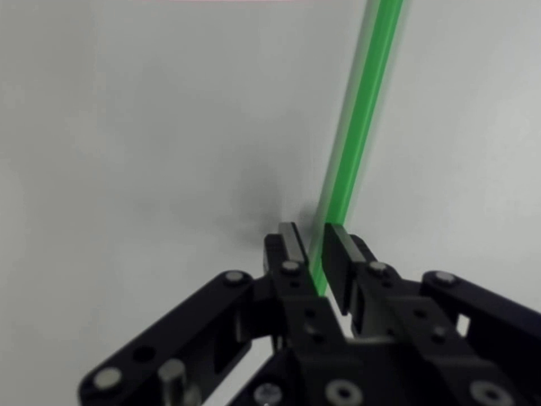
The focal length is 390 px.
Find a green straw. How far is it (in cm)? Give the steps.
Pixel: (362, 113)
Endpoints: (334, 140), (364, 148)
Apparent size = √((364 − 334)² + (148 − 140)²) = 31 px
Real size ≈ 1.3 cm
Distance = focal length × real size ÷ apparent size = 390 × 1.3 ÷ 31 = 16.4 cm
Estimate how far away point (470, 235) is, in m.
0.18
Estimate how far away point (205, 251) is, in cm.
18.2
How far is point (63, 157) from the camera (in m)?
0.17
